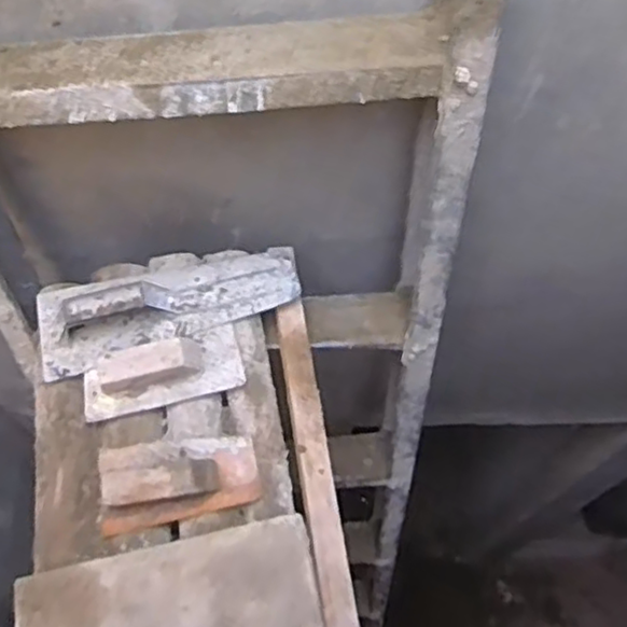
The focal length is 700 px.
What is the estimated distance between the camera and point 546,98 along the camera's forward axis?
715 mm

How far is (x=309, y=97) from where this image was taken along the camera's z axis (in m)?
0.545

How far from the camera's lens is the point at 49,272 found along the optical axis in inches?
36.71

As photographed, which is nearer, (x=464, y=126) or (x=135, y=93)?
(x=135, y=93)

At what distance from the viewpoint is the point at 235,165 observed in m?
0.794

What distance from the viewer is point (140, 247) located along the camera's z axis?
91.1 centimetres

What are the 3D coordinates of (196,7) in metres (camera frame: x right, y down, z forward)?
(-0.101, -0.267, 0.563)

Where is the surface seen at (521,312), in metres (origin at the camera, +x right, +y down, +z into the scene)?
(0.341, -0.012, 1.221)

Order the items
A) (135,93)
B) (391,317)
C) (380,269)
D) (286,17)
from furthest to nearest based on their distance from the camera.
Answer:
(380,269) → (391,317) → (286,17) → (135,93)

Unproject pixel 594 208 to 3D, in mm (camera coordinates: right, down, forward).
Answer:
(353, -140, 918)

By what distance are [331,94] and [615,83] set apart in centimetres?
33.1

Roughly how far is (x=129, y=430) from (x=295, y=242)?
31.3cm

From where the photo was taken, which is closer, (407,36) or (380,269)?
(407,36)

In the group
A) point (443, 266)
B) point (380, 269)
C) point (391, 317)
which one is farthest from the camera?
point (380, 269)

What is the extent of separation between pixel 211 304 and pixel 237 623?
31.1 centimetres

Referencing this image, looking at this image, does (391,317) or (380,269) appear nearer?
(391,317)

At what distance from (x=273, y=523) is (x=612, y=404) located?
1145 millimetres

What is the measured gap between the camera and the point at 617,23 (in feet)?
2.062

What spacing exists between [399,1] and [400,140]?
204 mm

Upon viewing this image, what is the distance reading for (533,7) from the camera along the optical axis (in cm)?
60.1

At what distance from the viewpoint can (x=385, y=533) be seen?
1402 mm

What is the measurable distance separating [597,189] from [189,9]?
55.8 centimetres

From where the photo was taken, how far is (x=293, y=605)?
714mm
